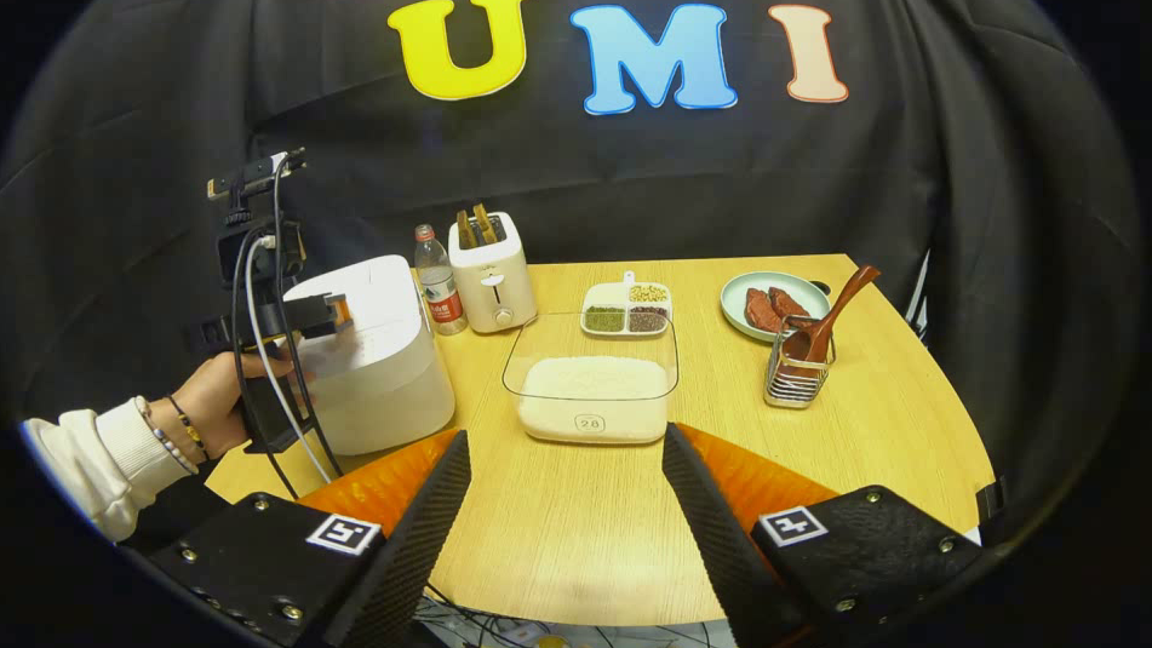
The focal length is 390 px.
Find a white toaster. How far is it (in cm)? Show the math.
Pixel: (491, 275)
Edges: (455, 280), (526, 264)
Apparent size = √((526 − 455)² + (280 − 264)²) = 73 px
True size ≈ 11.9 cm
Depth = focal length × true size / apparent size = 390 × 11.9 / 73 = 63.6 cm
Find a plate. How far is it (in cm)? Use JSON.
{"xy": [760, 279], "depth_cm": 67.5}
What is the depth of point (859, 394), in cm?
40.2
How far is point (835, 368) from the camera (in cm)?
45.8
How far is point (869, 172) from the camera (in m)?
0.715
